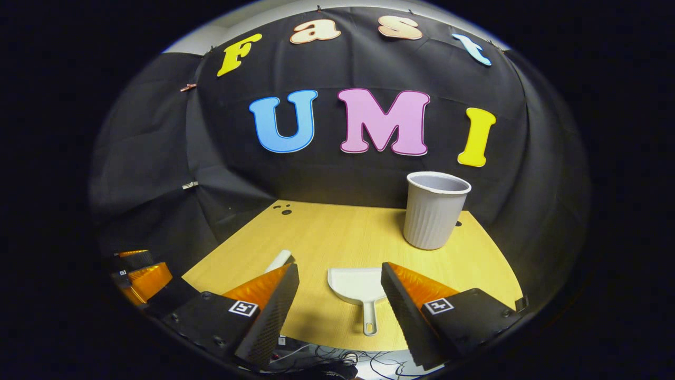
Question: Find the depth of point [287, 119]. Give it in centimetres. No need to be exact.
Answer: Approximately 64 cm.

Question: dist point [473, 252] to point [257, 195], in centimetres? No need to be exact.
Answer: Approximately 114 cm.

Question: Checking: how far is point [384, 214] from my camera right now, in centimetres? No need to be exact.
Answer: Approximately 81 cm.

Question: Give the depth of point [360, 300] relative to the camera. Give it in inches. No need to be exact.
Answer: Approximately 13 in.

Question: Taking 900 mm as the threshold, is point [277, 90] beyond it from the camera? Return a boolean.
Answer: False

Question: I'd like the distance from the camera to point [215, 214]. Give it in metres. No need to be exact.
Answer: Approximately 0.78 m.

